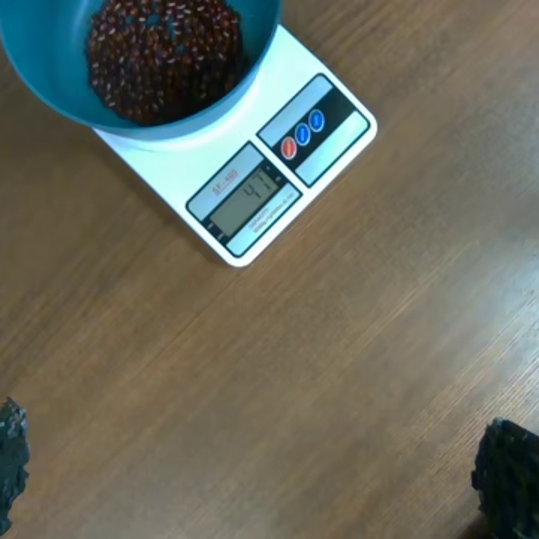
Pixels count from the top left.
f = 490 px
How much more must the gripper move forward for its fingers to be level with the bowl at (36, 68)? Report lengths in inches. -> 10 in.
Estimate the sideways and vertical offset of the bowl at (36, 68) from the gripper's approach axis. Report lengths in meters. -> 0.14 m to the left, then 0.05 m up.
